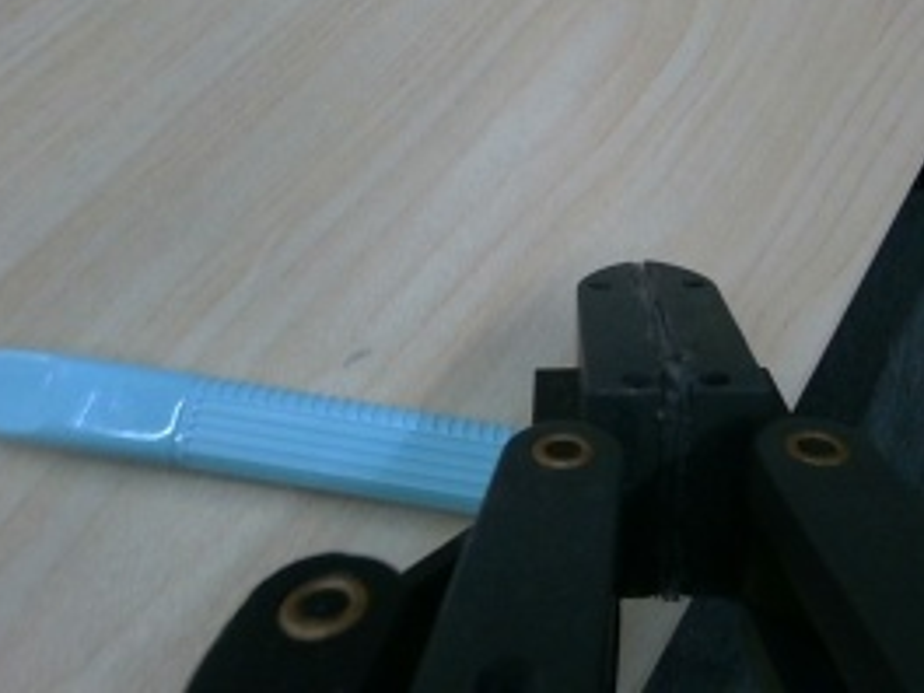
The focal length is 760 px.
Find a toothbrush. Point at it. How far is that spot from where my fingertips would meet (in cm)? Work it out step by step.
Where the fingertips would meet: at (646, 323), depth ≈ 11.4 cm
Toothbrush: at (201, 421), depth ≈ 10.5 cm
Ahead = object depth - fingertip depth = 10.5 - 11.4 = -0.9 cm
Right of the fingertips ≈ -6.2 cm
Down from the fingertips ≈ 1.3 cm
Total distance = sqrt(ahead^2 + right^2 + down^2) = sqrt((-0.9)^2 + (-6.2)^2 + 1.3^2) = 6.4 cm
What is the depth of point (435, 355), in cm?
11.3
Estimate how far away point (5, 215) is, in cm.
11.5
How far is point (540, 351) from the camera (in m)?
0.114
